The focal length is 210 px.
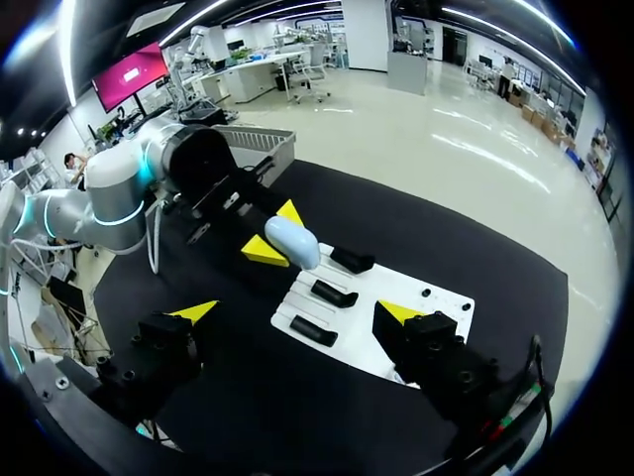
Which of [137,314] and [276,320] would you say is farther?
[137,314]

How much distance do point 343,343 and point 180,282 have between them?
31.2cm

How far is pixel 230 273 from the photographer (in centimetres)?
34.7

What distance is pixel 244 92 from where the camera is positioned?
2.914 m

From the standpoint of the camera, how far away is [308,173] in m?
0.480

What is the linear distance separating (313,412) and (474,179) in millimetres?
2051

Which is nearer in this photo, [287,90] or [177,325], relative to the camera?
[177,325]

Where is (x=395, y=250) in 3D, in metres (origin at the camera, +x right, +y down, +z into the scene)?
(0.154, 0.032, 0.333)

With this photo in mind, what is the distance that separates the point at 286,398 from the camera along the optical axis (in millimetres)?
221

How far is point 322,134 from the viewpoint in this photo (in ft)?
6.606

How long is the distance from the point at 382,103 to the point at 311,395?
3.163m

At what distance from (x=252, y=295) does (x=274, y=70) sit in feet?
13.976

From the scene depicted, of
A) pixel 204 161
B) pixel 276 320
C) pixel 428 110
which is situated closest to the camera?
pixel 204 161

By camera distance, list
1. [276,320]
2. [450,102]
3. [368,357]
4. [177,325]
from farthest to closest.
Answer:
[450,102], [276,320], [368,357], [177,325]

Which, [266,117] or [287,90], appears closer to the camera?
[266,117]

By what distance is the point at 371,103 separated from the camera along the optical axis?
2413 millimetres

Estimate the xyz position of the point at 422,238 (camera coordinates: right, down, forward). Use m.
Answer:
(0.212, 0.012, 0.338)

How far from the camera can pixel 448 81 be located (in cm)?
310.1

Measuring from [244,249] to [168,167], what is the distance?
10.5cm

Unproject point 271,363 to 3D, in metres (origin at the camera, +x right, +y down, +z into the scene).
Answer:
(-0.047, 0.187, 0.254)

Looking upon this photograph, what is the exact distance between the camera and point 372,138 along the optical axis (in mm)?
1867

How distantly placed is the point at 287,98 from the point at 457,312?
3416mm

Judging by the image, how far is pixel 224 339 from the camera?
27.9 cm
